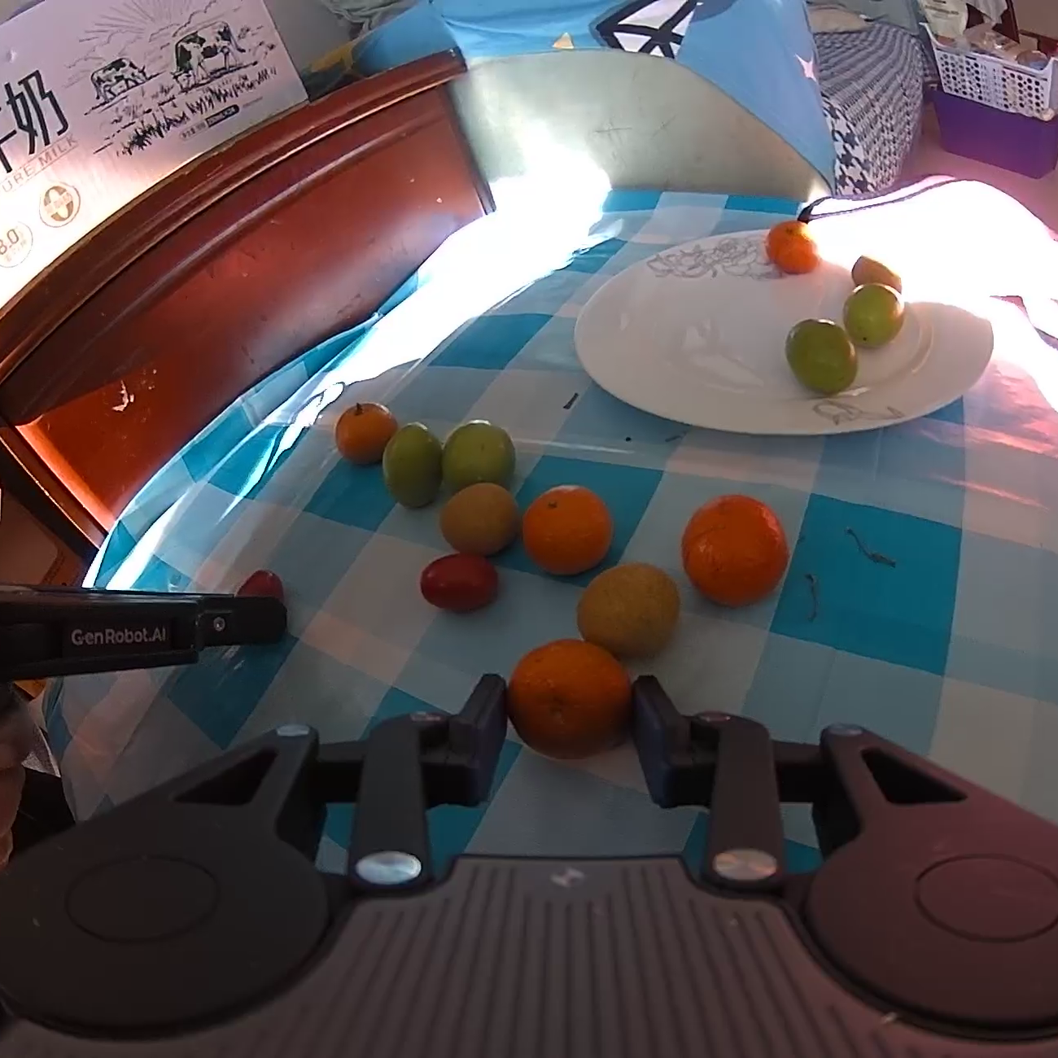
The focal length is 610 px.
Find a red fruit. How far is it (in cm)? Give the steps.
Pixel: (458, 582)
Edges: (459, 554), (459, 612)
Apparent span = 612 - 554 = 58 px
Real span ≈ 2.0 cm
Depth = focal length · real span / apparent span = 610 · 2.0 / 58 = 21.0 cm
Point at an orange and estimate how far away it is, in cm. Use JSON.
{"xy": [566, 696], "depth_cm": 13.4}
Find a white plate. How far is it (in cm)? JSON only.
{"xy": [684, 336], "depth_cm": 28.0}
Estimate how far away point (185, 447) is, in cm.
33.1
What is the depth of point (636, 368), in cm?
26.0
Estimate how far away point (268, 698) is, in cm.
21.3
